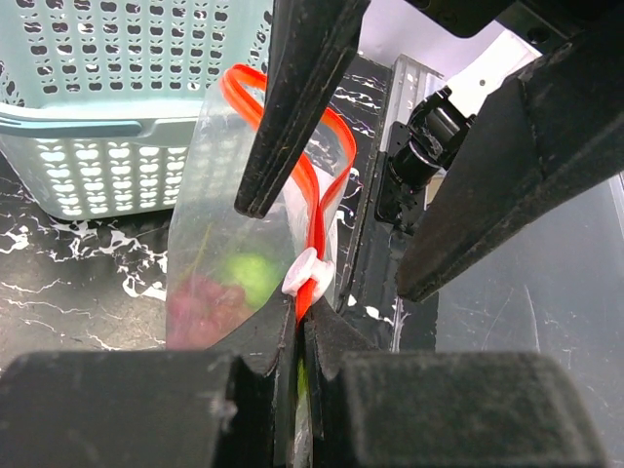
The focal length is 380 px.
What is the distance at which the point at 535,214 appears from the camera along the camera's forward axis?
0.082 m

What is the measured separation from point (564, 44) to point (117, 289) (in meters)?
0.373

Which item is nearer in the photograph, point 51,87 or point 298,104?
point 298,104

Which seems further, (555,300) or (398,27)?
(398,27)

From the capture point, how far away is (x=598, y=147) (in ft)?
0.230

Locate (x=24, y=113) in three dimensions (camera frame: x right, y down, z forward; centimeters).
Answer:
(-16.7, -7.3, 22.5)

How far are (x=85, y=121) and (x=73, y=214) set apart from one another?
5.73 inches

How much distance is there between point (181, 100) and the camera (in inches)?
18.86

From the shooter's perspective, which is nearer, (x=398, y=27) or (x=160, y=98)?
(x=160, y=98)

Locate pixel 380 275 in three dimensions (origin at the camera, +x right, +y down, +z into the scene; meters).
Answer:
(0.094, 0.048, 0.474)

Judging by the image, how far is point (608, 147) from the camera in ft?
0.230

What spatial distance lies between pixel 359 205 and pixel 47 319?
14.48 inches

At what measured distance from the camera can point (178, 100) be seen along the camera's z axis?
0.478 metres

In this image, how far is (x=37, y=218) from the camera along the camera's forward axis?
36.4 cm

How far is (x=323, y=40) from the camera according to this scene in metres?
0.065

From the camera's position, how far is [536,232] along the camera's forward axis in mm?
620

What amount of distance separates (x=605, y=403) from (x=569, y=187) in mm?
597
